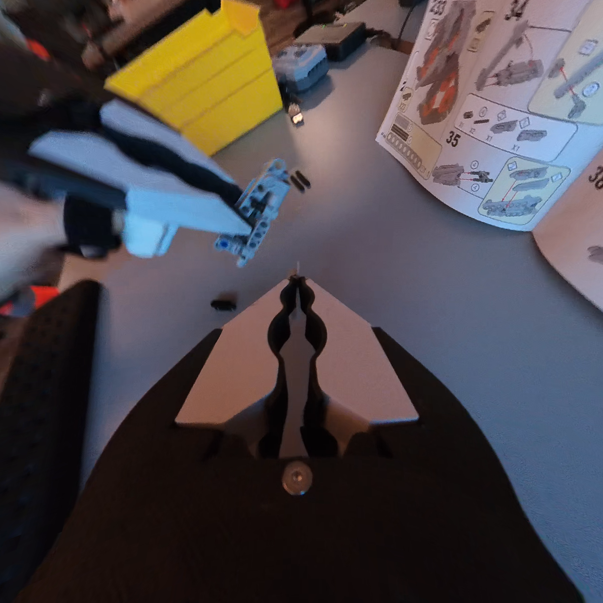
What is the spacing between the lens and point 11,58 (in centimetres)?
12.7

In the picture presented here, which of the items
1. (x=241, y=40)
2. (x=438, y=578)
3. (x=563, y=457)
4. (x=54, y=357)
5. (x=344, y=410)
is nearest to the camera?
(x=438, y=578)

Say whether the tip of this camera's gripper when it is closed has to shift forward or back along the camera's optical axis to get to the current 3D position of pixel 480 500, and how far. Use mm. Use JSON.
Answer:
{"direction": "back", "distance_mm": 103}

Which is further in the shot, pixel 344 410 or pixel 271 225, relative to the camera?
pixel 271 225

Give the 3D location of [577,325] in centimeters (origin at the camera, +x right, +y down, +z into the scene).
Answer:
(14.9, 1.3, 13.7)

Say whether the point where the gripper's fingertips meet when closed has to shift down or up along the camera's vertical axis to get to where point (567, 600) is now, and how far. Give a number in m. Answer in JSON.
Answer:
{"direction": "down", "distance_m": 0.060}

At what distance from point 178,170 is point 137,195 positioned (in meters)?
0.043

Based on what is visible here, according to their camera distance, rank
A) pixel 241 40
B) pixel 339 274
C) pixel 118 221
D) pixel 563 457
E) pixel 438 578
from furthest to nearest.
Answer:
pixel 241 40 > pixel 339 274 > pixel 118 221 > pixel 563 457 > pixel 438 578

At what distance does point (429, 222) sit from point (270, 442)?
0.200 meters

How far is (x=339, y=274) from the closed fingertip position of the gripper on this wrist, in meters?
0.065

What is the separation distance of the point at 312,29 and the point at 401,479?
629mm

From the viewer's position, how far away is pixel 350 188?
0.822 feet

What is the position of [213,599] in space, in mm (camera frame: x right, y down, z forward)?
(-13, 44, 37)

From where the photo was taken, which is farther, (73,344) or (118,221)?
(73,344)

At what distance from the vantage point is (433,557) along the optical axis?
1.60 inches

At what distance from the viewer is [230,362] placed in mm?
81

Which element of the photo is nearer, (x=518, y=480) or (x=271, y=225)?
(x=518, y=480)

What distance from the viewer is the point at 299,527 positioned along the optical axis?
0.143 ft

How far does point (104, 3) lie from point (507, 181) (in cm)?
701.5

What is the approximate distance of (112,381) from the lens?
24.3 cm

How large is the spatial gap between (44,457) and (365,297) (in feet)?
0.931

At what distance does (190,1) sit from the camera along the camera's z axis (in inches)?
41.74

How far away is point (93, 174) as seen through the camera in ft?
0.386

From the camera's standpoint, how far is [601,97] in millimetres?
115

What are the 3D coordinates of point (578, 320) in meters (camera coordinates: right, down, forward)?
(0.151, 0.011, 0.138)

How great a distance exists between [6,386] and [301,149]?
1.372 ft

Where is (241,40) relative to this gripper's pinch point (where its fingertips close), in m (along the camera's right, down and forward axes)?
(-0.070, -0.301, 0.150)
